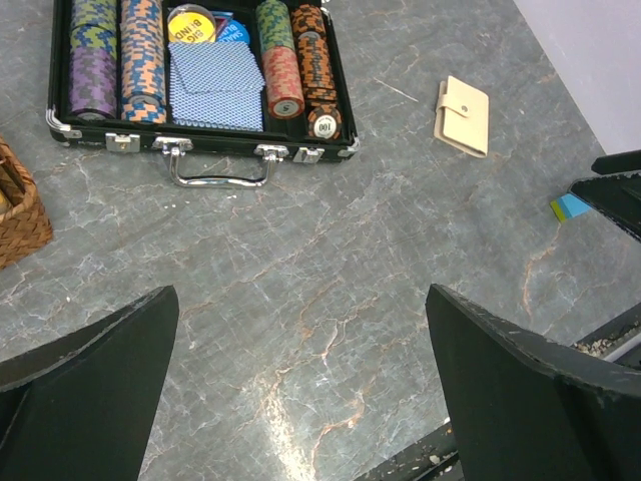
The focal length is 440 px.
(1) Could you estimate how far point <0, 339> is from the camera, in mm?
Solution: Approximately 316 mm.
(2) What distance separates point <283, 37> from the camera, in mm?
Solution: Approximately 476 mm.
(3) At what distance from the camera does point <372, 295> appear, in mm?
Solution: Approximately 457 mm.
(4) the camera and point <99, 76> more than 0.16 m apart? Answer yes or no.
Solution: Yes.
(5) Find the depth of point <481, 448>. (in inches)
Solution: Approximately 4 in.
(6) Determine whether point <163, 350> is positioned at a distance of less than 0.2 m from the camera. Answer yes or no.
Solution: Yes.
